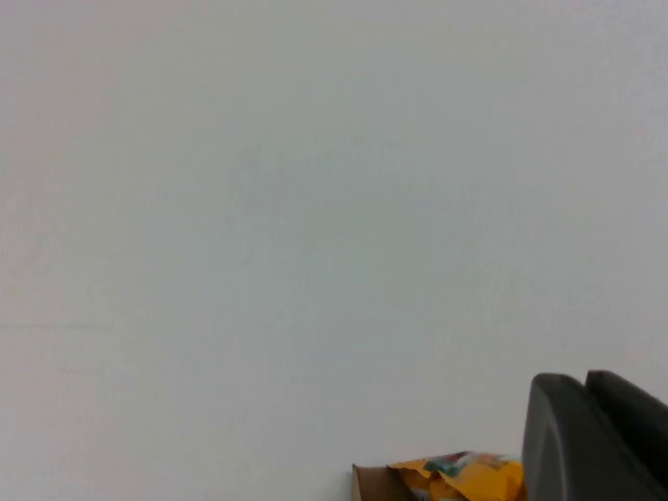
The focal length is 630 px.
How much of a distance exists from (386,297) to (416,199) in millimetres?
93

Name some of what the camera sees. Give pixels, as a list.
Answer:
- orange bag [460,479]

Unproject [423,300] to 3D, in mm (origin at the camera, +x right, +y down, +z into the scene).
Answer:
(85, 37, 572)

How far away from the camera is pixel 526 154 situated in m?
0.576

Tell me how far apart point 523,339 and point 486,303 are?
4.7 cm

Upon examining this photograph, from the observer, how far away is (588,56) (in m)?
0.578

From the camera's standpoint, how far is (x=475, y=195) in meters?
0.574

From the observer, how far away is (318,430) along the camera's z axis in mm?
569

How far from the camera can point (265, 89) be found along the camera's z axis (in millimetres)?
564

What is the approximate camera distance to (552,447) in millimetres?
98

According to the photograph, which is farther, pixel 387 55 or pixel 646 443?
pixel 387 55

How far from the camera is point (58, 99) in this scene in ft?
1.823

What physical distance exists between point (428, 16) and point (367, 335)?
0.294 meters

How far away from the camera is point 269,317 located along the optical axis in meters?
0.566

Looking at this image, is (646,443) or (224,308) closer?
(646,443)

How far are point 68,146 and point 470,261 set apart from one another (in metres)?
0.371

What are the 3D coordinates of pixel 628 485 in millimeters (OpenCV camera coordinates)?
(35, 27, 75)
